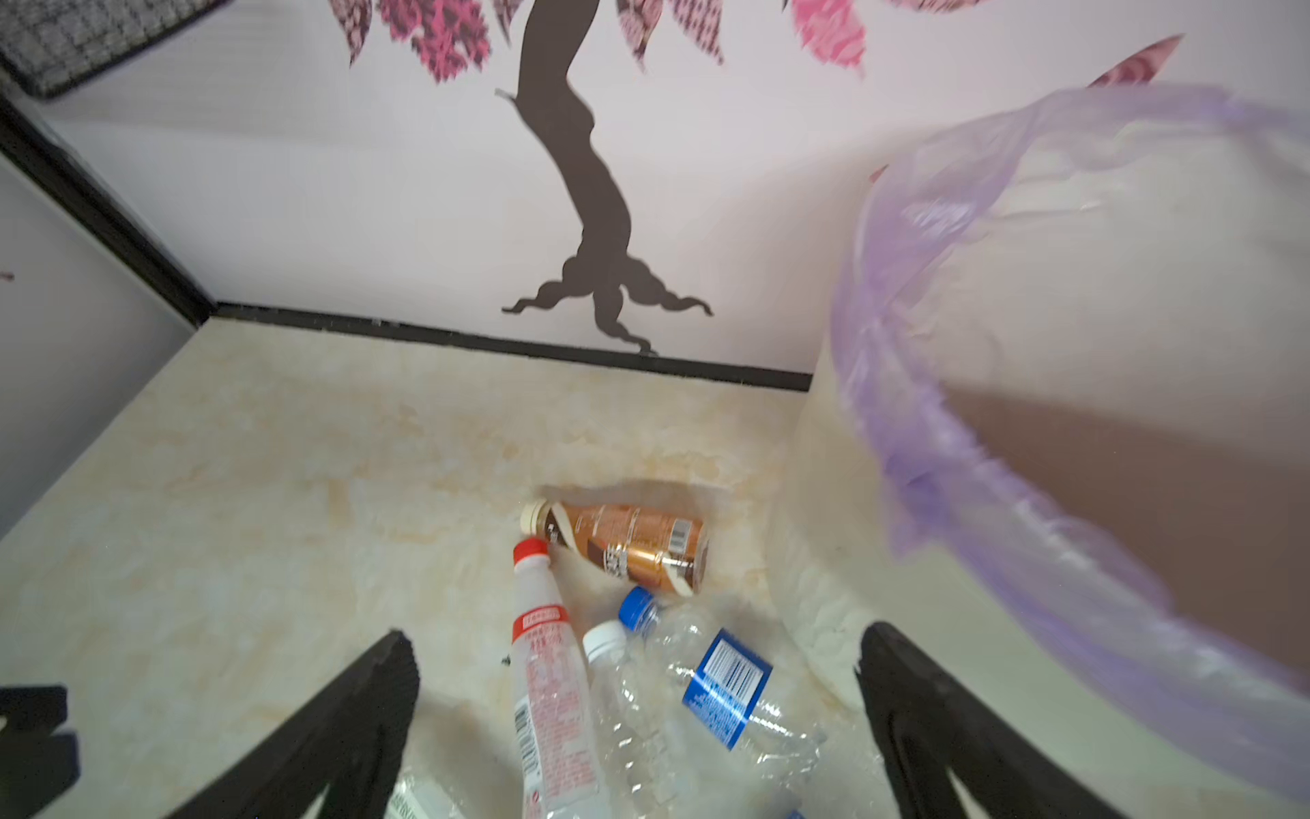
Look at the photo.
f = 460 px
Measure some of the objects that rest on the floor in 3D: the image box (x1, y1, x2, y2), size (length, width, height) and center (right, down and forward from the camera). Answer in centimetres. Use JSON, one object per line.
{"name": "clear plastic bottle", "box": [620, 588, 827, 792], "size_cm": [15.1, 6.7, 5.8], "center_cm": [4.2, 17.7, 34.5]}
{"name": "brown plastic bottle", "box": [521, 500, 709, 597], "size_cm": [15.9, 4.9, 6.5], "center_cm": [-3.9, 10.6, 39.0]}

